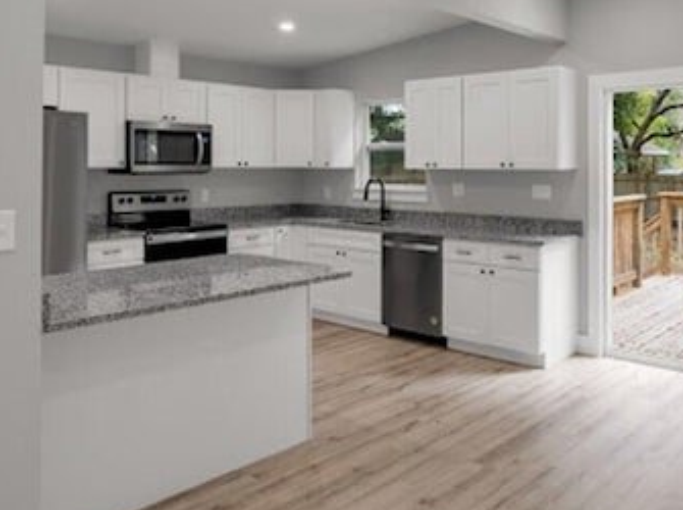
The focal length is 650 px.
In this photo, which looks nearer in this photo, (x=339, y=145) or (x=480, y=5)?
(x=480, y=5)

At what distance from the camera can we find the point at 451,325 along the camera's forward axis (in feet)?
16.4

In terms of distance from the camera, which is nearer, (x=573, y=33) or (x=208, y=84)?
(x=573, y=33)

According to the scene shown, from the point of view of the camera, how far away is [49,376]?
241 cm

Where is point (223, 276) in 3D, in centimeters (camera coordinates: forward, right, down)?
(298, -53, 8)

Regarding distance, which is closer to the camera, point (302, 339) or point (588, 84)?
point (302, 339)

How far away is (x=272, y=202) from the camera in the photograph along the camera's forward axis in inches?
265

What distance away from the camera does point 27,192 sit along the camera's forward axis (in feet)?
6.64

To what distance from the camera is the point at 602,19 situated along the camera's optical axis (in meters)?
4.52

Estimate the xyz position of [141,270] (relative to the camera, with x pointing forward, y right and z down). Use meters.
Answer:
(3.17, -0.95, 0.06)

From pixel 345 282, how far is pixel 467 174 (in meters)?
1.40

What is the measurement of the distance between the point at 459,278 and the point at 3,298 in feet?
11.4

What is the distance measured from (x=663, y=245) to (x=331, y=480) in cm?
544

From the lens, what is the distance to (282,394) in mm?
3260

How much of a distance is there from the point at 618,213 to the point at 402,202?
7.30 ft

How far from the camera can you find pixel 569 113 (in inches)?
184

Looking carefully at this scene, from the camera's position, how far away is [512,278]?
4594 mm

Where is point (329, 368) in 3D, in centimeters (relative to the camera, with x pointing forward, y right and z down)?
(462, -8, 75)

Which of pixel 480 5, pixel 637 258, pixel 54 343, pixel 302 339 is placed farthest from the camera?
pixel 637 258

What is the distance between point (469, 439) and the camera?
11.3 ft

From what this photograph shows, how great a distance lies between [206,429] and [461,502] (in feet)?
3.65

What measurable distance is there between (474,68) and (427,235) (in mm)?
1512

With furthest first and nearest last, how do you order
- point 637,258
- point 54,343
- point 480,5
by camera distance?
point 637,258
point 480,5
point 54,343
